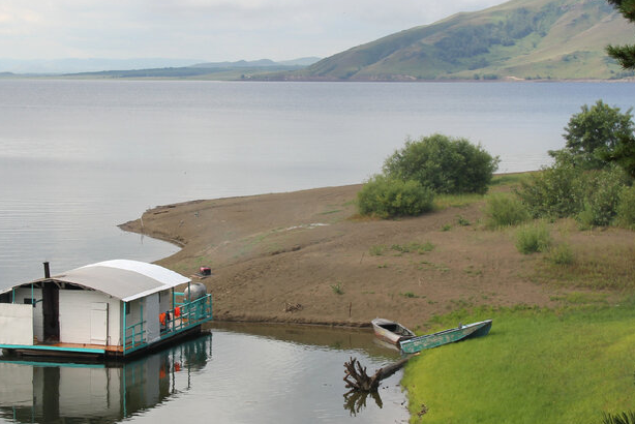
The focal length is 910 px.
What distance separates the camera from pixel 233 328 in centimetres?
3866

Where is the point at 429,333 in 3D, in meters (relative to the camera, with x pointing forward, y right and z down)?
(34.98, 4.23, 4.61)

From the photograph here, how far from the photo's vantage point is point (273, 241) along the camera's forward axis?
51.5m

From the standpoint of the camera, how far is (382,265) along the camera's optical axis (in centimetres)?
4360

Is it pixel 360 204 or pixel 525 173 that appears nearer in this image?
pixel 360 204

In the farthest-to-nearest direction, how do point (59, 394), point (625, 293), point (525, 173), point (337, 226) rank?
point (525, 173) → point (337, 226) → point (625, 293) → point (59, 394)

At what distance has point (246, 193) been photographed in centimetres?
7703

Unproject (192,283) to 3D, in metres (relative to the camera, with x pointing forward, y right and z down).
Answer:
(38.68, -5.33, 3.06)

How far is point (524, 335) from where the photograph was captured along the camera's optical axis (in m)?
32.0

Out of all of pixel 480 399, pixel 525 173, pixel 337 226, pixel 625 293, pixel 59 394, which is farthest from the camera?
pixel 525 173

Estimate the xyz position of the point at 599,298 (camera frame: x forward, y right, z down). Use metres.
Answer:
(36.46, 11.01, 3.38)

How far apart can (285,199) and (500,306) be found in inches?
1307

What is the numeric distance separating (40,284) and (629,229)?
2684 centimetres

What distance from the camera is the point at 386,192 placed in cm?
5529

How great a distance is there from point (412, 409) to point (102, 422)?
937 cm

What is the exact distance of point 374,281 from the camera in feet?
136

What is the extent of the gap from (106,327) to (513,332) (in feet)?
49.1

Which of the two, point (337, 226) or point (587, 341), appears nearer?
point (587, 341)

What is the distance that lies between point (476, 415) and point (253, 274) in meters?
21.1

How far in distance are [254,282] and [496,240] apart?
40.1 ft

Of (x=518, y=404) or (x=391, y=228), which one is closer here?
(x=518, y=404)

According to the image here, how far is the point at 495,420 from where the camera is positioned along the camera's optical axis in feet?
78.5

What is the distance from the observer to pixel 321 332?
124 feet
